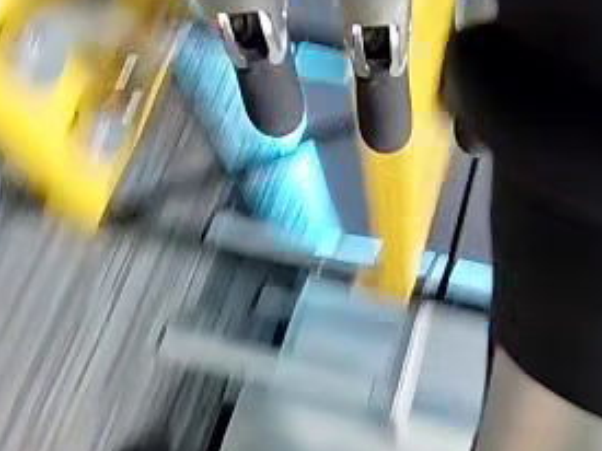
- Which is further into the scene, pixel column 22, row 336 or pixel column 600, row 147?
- Pixel column 22, row 336
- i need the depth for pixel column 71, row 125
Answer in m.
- Around 0.900 metres
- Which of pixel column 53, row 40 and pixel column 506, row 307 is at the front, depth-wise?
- Pixel column 506, row 307
